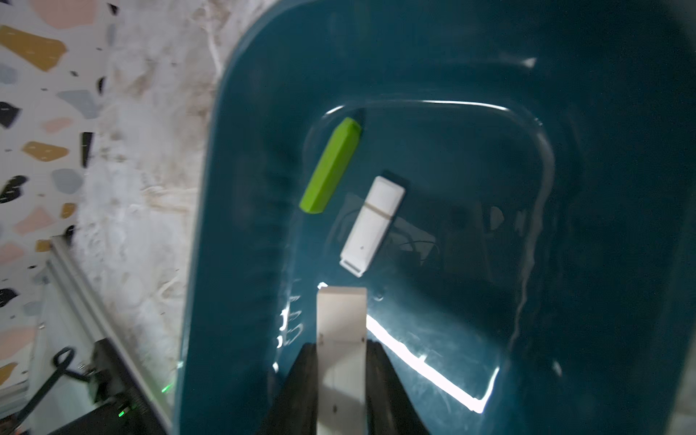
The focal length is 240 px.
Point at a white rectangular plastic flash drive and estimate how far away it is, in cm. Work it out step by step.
Position in the image: (385, 194)
Opposite edges: (349, 271), (391, 181)
Size in pixels = √((391 − 349)² + (271 − 181)²) = 99 px
Physical size ≈ 5.5 cm
Depth = focal length × physical size ÷ size in pixels = 240 × 5.5 ÷ 99 = 13.3 cm
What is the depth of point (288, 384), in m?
0.072
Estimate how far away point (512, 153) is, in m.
0.114
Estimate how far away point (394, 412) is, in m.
0.061
